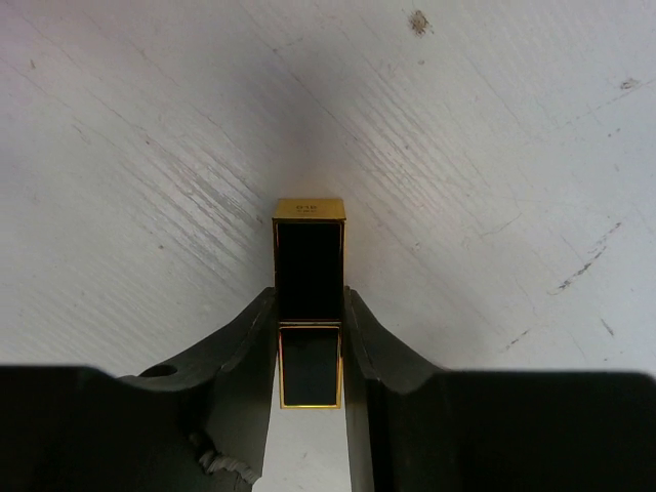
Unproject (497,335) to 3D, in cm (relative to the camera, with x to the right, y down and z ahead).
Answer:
(7.1, 3.5, 16.7)

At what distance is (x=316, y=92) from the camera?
128 millimetres

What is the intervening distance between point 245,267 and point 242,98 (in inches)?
2.32

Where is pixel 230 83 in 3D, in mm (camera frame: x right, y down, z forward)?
(-31, -53, 125)

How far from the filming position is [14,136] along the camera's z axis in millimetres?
128

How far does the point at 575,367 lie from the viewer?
17.5cm

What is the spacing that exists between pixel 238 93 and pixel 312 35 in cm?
2.9

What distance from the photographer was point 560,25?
0.12 metres

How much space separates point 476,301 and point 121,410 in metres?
0.14

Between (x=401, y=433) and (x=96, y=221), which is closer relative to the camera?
(x=401, y=433)

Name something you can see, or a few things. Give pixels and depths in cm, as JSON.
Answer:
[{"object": "black-and-gold lipstick tube", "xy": [309, 251], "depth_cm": 12.7}]

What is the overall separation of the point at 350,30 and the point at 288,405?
12.8 cm

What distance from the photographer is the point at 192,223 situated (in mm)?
142

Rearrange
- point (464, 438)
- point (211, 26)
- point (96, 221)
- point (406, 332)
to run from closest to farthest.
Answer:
point (464, 438) < point (211, 26) < point (96, 221) < point (406, 332)

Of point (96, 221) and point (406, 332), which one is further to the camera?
point (406, 332)

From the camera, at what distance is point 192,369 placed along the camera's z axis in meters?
0.07

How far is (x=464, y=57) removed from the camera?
0.412ft

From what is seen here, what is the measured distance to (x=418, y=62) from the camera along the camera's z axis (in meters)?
0.12
